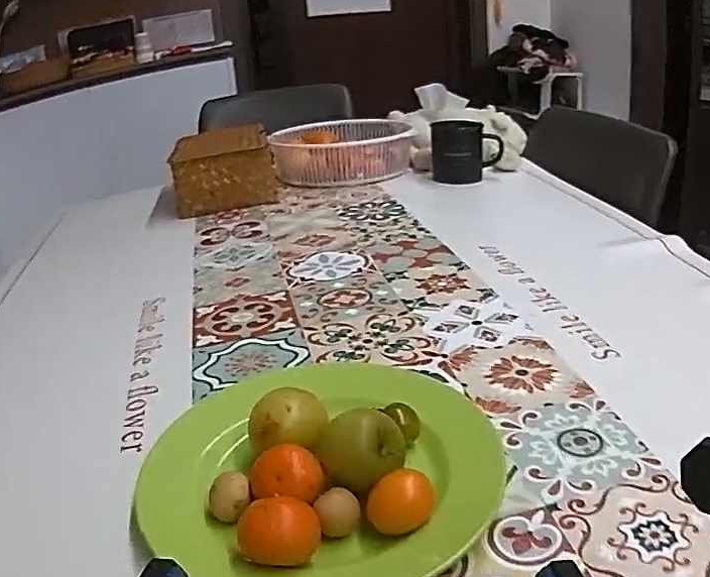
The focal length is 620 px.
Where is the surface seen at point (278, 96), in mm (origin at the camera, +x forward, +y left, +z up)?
(1451, 181, 471)

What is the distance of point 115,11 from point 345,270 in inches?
71.50

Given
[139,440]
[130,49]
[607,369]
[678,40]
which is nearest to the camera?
[139,440]

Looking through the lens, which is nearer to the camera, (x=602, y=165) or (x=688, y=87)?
(x=602, y=165)

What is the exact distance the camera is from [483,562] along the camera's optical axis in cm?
29.6

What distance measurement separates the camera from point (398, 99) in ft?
8.22

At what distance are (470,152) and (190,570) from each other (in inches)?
32.57

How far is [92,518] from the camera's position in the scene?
34.8cm

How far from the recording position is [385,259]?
69.9 centimetres

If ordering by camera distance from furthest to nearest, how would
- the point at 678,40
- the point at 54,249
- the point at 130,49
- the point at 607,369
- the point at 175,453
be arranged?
the point at 130,49 → the point at 678,40 → the point at 54,249 → the point at 607,369 → the point at 175,453

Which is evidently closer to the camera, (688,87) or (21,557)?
(21,557)

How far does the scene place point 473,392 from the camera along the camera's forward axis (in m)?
0.44

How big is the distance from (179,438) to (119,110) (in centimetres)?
172.4

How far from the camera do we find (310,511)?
11.64 inches

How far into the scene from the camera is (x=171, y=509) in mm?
328

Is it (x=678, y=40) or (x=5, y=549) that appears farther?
(x=678, y=40)

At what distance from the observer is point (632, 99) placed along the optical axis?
1866mm

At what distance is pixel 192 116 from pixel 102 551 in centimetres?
177.6

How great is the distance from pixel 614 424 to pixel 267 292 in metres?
0.38

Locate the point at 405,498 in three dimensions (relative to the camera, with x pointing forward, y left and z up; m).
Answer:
(0.306, -0.026, -0.108)

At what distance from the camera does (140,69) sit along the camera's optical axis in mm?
1825

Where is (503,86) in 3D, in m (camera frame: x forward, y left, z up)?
(2.303, -0.569, 0.810)

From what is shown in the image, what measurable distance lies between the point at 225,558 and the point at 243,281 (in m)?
0.41
